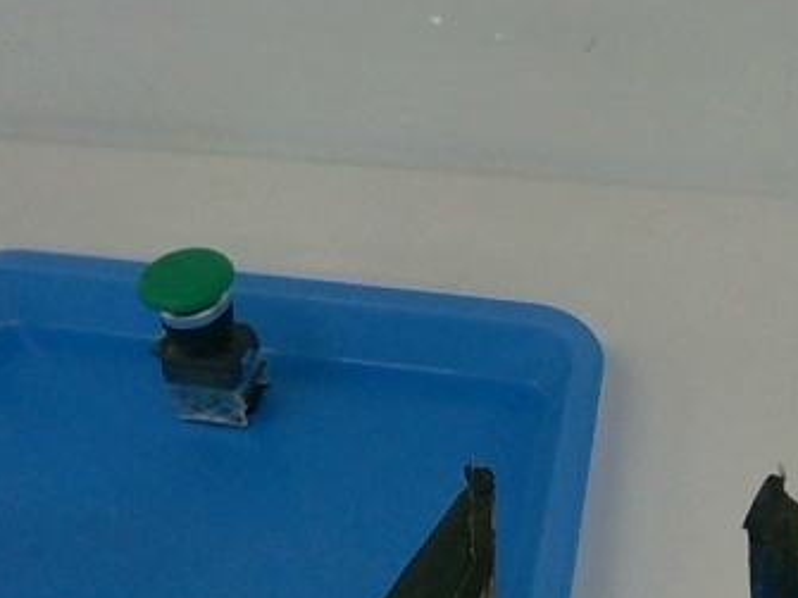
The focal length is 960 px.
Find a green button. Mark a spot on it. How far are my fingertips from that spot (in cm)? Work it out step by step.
Where the fingertips would meet: at (615, 524), depth ≈ 10.1 cm
Green button: at (184, 282), depth ≈ 37.8 cm
Ahead = object depth - fingertip depth = 37.8 - 10.1 = 27.7 cm
Right of the fingertips ≈ -14.5 cm
Down from the fingertips ≈ -3.3 cm
Distance = √(ahead² + right² + down²) = √(27.7² + (-14.5)² + (-3.3)²) = 31.4 cm
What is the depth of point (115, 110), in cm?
61.9
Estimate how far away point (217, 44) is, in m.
0.590
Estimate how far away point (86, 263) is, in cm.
46.3
